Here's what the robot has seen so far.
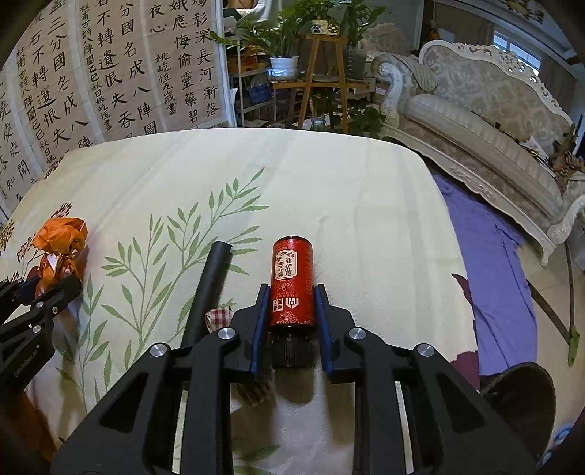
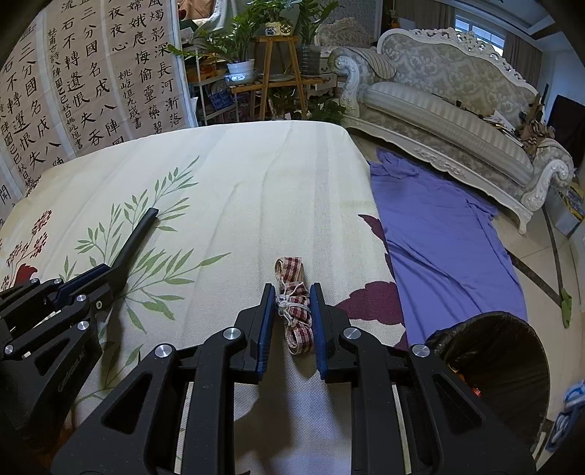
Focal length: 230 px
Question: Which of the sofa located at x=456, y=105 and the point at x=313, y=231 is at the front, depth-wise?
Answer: point at x=313, y=231

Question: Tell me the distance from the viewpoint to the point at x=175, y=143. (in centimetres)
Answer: 26.5

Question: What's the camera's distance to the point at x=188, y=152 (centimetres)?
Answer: 24.3

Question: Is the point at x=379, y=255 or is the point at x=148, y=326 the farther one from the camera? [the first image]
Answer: point at x=379, y=255

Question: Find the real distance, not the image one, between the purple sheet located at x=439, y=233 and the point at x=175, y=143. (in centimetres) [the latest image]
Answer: 112.4

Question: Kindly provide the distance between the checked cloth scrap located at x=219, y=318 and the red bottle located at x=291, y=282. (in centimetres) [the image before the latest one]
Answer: 4.2

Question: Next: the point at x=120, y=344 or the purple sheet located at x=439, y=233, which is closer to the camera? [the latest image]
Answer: point at x=120, y=344

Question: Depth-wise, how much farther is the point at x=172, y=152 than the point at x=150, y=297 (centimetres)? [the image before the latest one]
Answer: 11.9

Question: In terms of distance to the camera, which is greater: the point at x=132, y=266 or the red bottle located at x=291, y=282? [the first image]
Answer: point at x=132, y=266

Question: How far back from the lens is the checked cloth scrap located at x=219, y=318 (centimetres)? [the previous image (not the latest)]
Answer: 10.6

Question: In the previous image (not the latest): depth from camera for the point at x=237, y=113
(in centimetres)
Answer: 115.7

